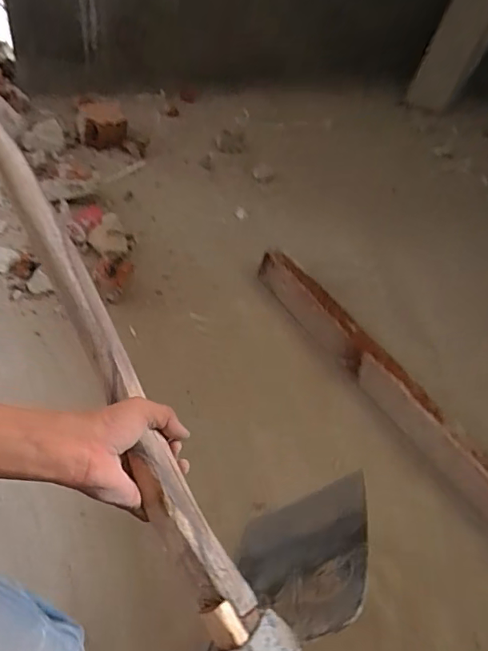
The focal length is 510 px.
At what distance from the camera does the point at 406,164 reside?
4.301 ft

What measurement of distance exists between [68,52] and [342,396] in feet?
3.285

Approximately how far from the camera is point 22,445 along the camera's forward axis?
0.334m

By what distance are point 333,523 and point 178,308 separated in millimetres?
484

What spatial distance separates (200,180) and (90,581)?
0.880m

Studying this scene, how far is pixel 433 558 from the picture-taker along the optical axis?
2.081ft

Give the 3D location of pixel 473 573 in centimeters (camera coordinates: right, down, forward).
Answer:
(27.1, 31.1, 62.5)

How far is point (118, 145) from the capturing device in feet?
3.796

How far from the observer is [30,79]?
4.195 ft

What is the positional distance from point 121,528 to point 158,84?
1.074 metres

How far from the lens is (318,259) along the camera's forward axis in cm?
104.2

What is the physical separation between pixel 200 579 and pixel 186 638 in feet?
0.605

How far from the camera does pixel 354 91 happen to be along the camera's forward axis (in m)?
1.442

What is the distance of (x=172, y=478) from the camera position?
40.4 centimetres

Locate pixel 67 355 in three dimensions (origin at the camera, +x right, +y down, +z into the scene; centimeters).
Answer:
(-28.2, 5.6, 76.7)

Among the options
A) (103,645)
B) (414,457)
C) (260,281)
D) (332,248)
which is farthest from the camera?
(332,248)

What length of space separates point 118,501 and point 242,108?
45.75 inches

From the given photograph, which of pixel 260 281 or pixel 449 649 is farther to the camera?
pixel 260 281

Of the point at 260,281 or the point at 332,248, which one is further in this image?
the point at 332,248

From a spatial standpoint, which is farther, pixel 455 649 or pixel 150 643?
pixel 455 649

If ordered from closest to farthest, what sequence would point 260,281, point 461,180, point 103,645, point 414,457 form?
point 103,645 < point 414,457 < point 260,281 < point 461,180

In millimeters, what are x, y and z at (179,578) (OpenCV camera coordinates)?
(-77, 298, 540)

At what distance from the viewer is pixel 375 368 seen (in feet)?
2.532
